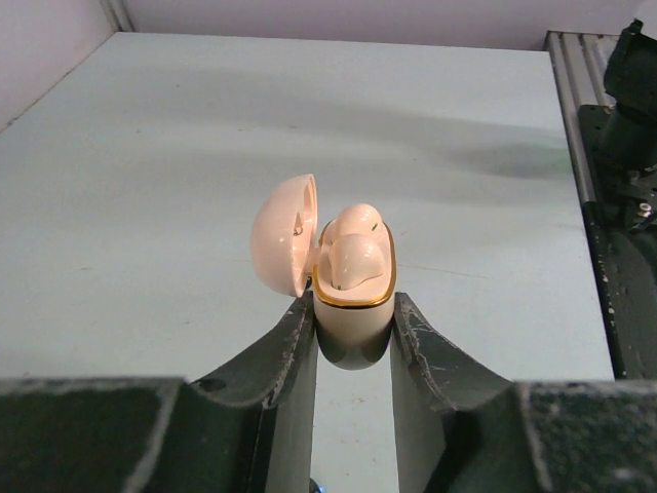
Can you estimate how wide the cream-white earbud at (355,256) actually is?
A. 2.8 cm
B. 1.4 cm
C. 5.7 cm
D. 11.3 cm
B.
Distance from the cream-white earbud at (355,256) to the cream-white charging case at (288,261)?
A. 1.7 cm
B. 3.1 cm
A.
